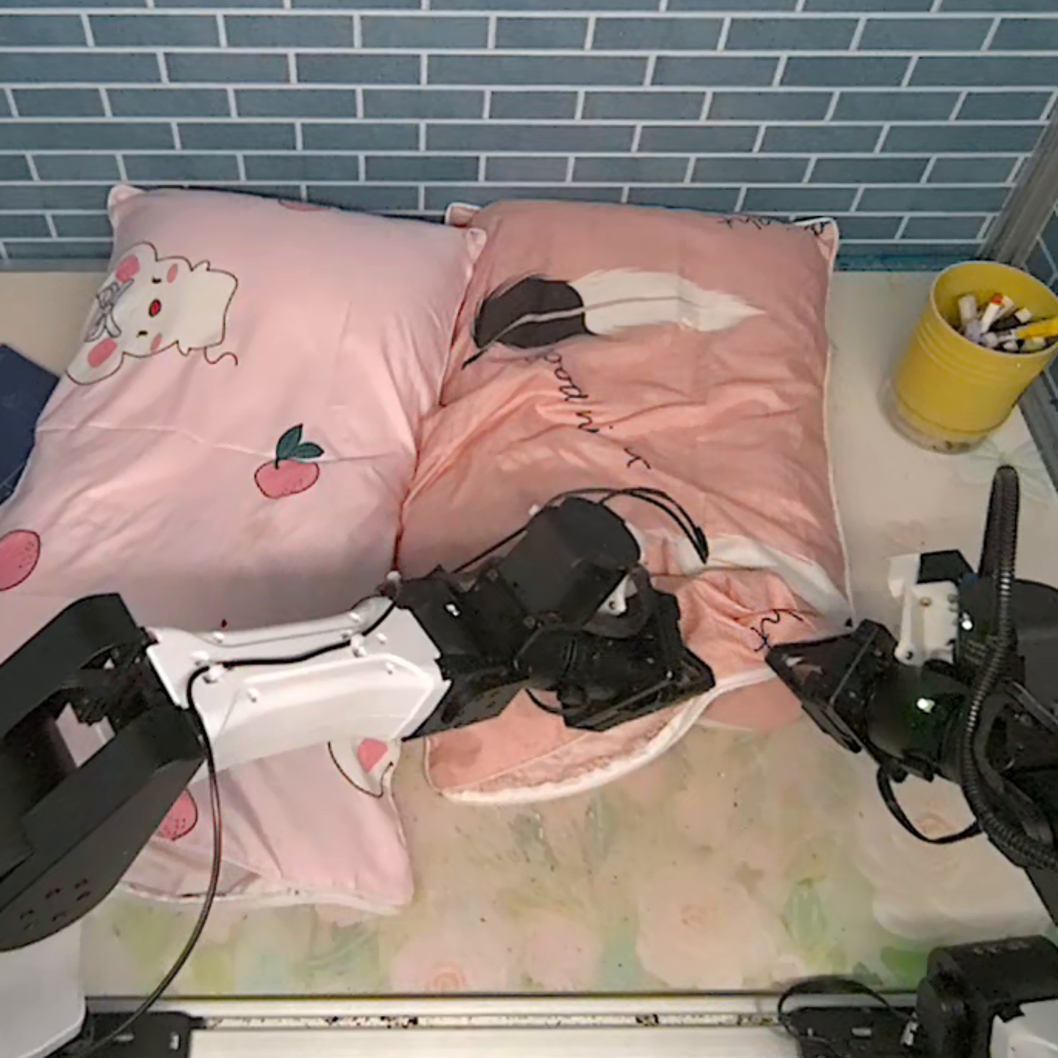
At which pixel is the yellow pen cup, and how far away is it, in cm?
(984, 340), 99.0 cm
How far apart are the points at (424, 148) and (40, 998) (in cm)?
81.3
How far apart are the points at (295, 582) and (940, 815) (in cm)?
52.3
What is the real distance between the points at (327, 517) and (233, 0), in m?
0.473
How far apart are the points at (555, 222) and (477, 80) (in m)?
0.166
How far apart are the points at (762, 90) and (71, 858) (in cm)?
93.1
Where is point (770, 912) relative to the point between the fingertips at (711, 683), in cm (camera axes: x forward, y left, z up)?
2.1, -4.8, -17.2
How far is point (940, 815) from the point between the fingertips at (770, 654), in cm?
20.4
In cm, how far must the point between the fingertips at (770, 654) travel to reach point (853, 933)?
21.0
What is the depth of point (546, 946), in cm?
80.6
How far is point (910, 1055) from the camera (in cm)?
74.8
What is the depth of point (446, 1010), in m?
0.789
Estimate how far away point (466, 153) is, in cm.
115.8
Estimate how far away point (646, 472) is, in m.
0.947
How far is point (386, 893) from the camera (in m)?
0.799
